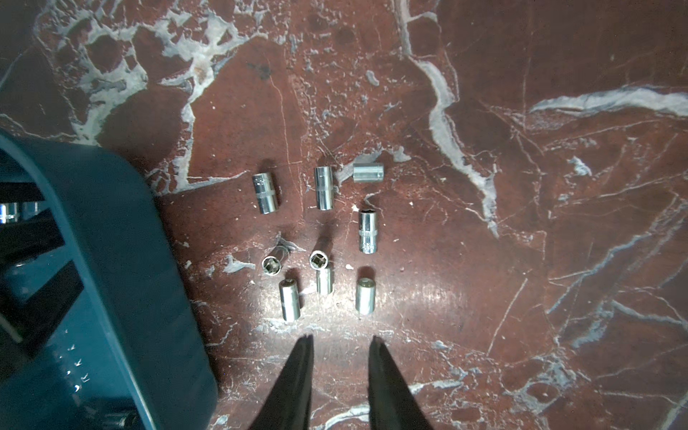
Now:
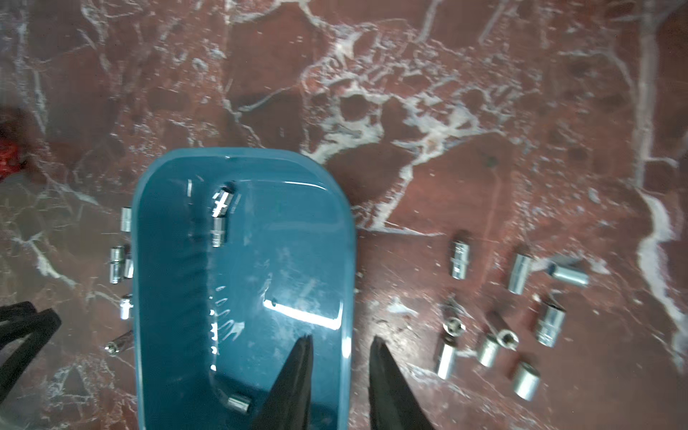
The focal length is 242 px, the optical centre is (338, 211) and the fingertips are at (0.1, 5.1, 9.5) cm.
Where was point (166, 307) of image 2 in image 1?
out of view
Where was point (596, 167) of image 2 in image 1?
[366, 45]
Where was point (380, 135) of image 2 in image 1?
[145, 79]
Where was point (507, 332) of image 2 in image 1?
[317, 254]
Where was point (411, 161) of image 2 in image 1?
[188, 98]
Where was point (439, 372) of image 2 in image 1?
[287, 317]
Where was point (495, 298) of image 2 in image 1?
[318, 222]
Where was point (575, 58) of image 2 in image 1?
out of view
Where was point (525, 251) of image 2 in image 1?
[330, 162]
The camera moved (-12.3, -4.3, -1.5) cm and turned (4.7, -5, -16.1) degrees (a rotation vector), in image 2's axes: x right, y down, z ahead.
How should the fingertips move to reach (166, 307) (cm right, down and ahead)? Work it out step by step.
Match in image 1: out of view, so can't triangulate
Estimated depth ≈ 20.0 cm
Right of the camera ≈ -14.2 cm
Down from the camera ≈ 7.5 cm
Offset = (right, down, depth) − fingertips = (-14.2, 7.5, 20.0) − (0.1, 5.1, 9.5) = (-14.3, 2.4, 10.5) cm
Would the fingertips close on that exact spot? no
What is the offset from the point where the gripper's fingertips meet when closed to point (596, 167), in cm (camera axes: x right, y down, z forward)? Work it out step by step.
Match in image 1: (366, 45)
Lens distortion: small
Without the rotation = (366, 45) rotated by (-4.7, 5, 16.1) degrees = (427, 86)
Shift in x = 427 − 596 = -169 px
Pixels from centre = 427 − 338 = 89 px
Depth = (focal length × move right − pixels from centre × move ahead) ÷ shift = (242 × (-12.3) − 89 × (-1.5)) ÷ (-169) = (-2976.6 − (-133.5)) ÷ (-169) = -2843.1 ÷ (-169) = 16.8 cm
Right of the camera ≈ 18.1 cm
Down from the camera ≈ -2.8 cm
Offset = (right, down, depth) − fingertips = (18.1, -2.8, 16.8) − (0.1, 5.1, 9.5) = (18.0, -7.9, 7.3) cm
Would the fingertips close on that exact spot? no
